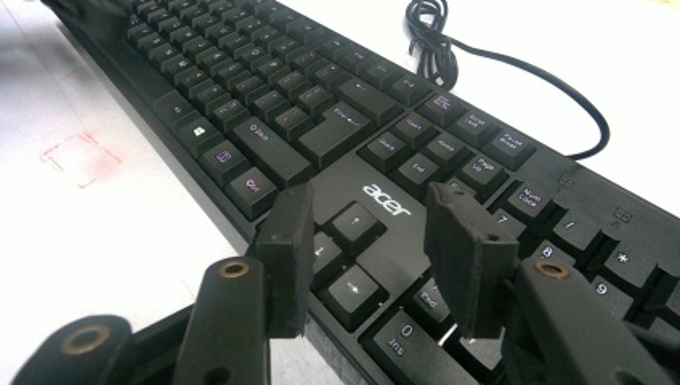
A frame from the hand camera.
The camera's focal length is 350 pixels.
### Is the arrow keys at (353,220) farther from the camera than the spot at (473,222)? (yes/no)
yes

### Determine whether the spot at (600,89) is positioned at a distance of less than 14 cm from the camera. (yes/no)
no

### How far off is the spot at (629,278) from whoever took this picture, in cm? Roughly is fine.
12 cm

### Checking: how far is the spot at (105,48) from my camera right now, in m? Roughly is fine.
0.23 m

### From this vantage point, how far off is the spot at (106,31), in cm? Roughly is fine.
24 cm

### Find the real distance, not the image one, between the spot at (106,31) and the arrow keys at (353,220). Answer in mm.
227 mm

